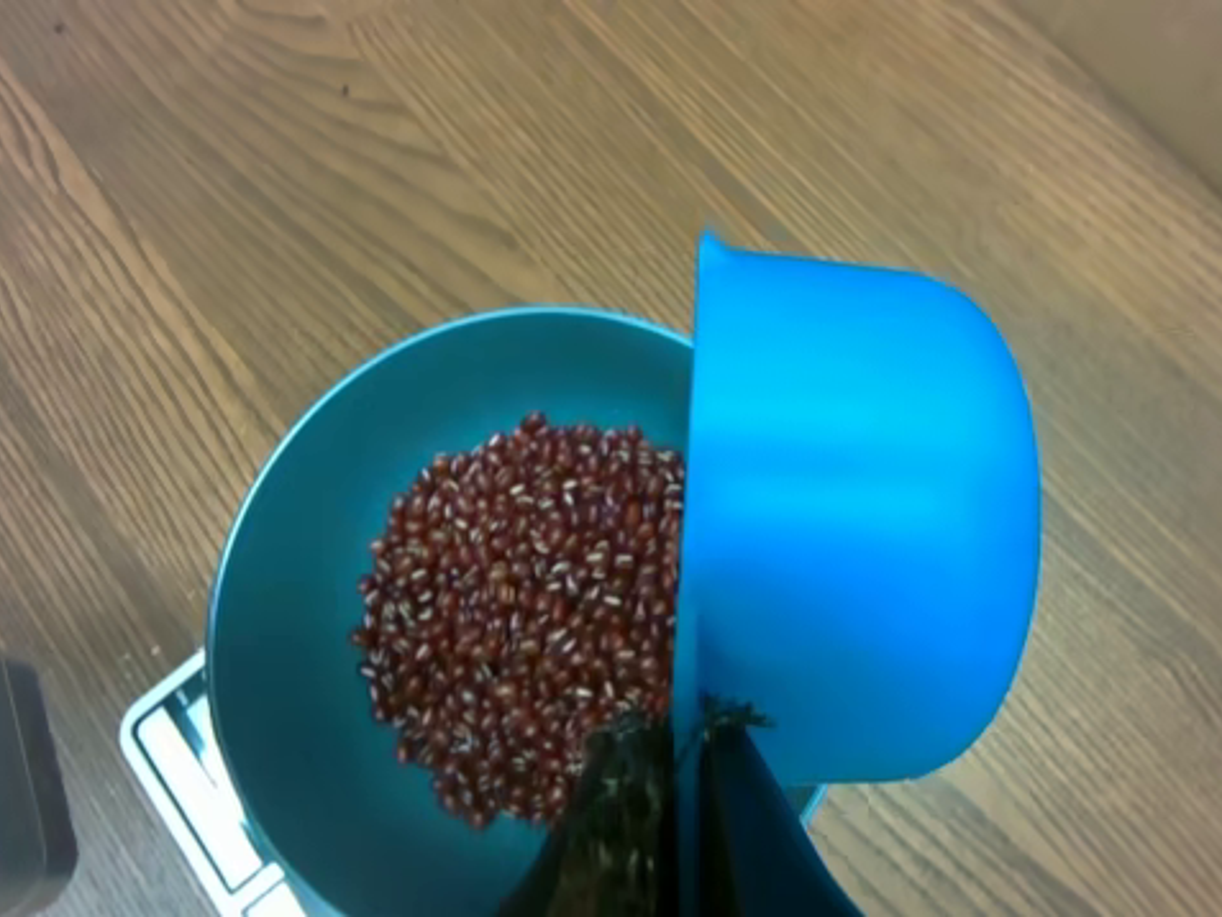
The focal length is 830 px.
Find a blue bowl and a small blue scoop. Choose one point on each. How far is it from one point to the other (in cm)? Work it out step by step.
Blue bowl: pixel (377, 854), depth ≈ 22.1 cm
Small blue scoop: pixel (862, 534), depth ≈ 10.0 cm
Offset across the image ≈ 14.4 cm
Depth offset = 22.1 - 10.0 = 12.1 cm
Total distance = sqrt(offset across the image^2 + depth offset^2) = sqrt(14.4^2 + 12.1^2) = 18.8 cm
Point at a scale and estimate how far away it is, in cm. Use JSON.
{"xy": [167, 733], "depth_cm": 28.5}
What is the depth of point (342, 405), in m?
0.231
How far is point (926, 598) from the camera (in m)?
0.101
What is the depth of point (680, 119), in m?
0.372
